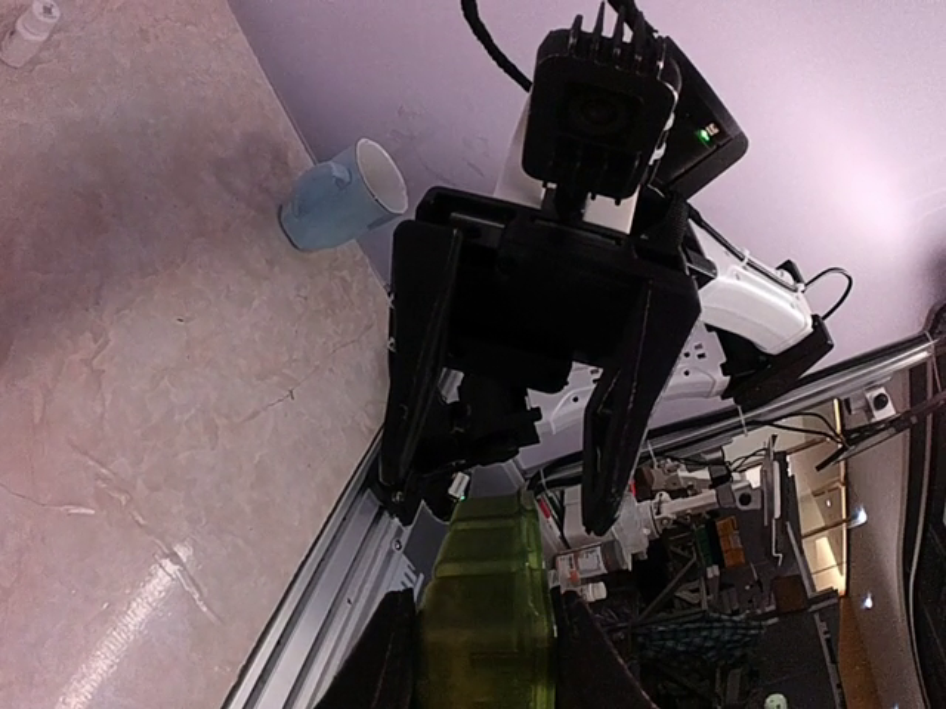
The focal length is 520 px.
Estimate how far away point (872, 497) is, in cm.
393.5
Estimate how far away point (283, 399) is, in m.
0.42
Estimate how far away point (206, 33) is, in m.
0.45
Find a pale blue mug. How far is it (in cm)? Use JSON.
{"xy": [352, 192], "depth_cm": 43.8}
